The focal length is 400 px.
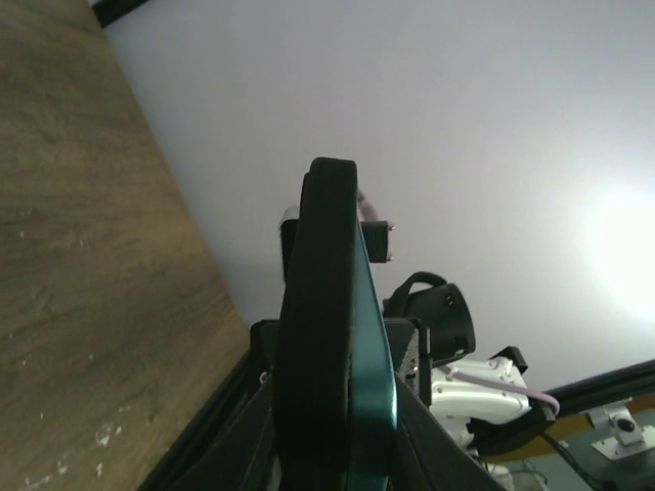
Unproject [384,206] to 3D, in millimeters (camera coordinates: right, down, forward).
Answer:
(99, -81, 755)

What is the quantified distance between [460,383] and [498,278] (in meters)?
0.399

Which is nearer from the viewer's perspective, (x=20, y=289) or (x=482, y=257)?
(x=20, y=289)

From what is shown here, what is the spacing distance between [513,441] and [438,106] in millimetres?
542

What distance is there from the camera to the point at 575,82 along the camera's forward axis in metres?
0.682

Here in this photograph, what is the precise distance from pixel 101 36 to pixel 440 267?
737 millimetres

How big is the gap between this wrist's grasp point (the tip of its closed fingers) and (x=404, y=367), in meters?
0.100

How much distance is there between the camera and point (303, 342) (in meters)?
0.071

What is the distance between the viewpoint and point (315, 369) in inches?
2.69

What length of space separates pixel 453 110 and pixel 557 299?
1.306ft

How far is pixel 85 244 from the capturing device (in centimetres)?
47.8

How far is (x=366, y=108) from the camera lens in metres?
0.732

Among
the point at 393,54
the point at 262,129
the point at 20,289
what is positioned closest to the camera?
the point at 20,289

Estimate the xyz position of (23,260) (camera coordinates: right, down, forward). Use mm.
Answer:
(-308, 11, 395)

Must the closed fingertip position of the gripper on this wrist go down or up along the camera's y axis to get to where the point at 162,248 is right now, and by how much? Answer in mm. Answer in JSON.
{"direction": "up", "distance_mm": 36}

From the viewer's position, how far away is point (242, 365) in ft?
2.321

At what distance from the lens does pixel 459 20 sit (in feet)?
2.264

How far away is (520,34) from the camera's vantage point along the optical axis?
2.236 ft

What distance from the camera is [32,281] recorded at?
0.395m

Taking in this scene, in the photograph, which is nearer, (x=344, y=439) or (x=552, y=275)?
(x=344, y=439)

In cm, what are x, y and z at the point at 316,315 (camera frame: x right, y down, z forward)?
(-0.3, 1.2, 7.4)

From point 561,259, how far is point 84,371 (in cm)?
75.8

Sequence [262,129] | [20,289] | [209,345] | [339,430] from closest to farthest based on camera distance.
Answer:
1. [339,430]
2. [20,289]
3. [209,345]
4. [262,129]

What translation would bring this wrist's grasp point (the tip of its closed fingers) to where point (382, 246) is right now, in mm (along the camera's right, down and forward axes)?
(26, -36, 115)

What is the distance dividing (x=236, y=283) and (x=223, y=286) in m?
0.057

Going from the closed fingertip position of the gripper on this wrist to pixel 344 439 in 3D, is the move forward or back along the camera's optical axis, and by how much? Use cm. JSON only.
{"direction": "back", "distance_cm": 2.8}

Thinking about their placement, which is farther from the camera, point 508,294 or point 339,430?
point 508,294
